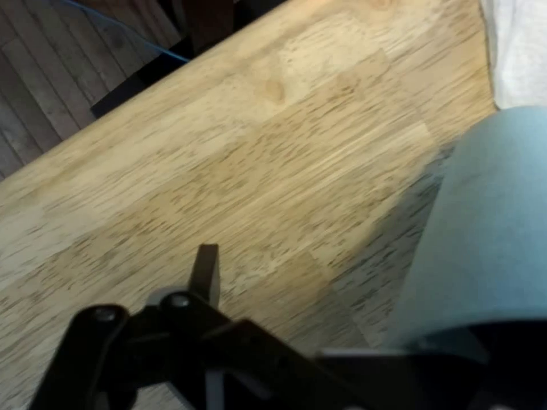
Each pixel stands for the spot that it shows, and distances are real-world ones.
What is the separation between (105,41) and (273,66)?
40.63 inches

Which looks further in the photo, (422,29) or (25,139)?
(25,139)

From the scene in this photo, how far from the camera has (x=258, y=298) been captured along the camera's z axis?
20.4 cm

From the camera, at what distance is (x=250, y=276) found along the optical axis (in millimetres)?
203

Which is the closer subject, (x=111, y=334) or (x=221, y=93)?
(x=111, y=334)

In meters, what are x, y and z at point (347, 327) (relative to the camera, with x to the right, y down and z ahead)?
(0.037, 0.061, 0.209)

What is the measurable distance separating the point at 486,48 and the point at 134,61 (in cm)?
102.4

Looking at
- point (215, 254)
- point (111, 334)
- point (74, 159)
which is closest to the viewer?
point (111, 334)

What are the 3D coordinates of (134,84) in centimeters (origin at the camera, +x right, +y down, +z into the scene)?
(-31.6, -27.3, 93.6)

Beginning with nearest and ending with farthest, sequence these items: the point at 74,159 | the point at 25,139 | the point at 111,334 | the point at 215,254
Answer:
the point at 111,334 → the point at 215,254 → the point at 74,159 → the point at 25,139

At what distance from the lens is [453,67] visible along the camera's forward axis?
210 millimetres

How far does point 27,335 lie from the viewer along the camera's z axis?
193 millimetres

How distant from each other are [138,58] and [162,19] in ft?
0.39

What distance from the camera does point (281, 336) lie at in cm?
20.6

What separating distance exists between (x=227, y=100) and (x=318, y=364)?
14.3 cm

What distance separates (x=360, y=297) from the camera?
0.687 ft

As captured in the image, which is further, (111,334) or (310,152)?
(310,152)

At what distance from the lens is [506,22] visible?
211mm

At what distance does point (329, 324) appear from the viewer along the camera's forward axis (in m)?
0.21

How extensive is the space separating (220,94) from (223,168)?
0.117 feet

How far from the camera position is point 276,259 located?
0.671ft

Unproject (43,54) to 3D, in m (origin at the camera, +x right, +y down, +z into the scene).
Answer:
(-0.594, -0.387, 1.056)

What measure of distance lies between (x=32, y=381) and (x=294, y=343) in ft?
0.42
